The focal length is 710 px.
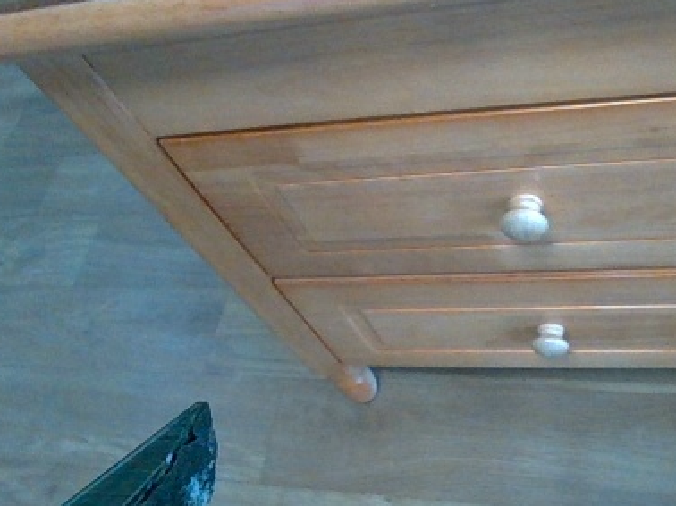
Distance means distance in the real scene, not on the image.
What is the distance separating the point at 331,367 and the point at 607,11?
431mm

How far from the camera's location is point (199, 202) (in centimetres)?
43.3

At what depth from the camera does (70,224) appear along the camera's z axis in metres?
1.00

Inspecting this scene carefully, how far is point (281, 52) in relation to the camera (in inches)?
12.40

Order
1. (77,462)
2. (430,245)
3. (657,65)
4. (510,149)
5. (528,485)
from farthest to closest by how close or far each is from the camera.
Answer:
(77,462) > (528,485) > (430,245) > (510,149) > (657,65)

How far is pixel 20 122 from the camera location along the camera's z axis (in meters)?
1.16

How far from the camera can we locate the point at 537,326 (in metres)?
0.49

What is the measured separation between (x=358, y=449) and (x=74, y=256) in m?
0.49

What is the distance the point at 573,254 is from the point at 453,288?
0.09 meters

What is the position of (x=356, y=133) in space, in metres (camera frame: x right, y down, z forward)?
(0.010, -0.059, 0.353)

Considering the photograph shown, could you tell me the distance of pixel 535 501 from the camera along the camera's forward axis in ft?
1.96

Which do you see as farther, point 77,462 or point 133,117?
point 77,462

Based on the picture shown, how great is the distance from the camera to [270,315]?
55.3cm

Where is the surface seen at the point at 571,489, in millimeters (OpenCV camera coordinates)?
(201, 205, 592)

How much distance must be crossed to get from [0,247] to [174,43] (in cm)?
79.7

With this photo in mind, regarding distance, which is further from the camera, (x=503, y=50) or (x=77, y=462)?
(x=77, y=462)

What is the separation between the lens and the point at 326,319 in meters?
0.55

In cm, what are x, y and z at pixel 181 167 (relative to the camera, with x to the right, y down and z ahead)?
(-8.5, -4.7, 40.6)

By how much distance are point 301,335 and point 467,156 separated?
269mm

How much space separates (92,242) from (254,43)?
2.343ft

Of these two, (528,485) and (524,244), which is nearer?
(524,244)

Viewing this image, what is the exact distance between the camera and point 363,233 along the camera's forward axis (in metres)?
0.43

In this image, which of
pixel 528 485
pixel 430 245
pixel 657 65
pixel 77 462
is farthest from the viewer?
pixel 77 462
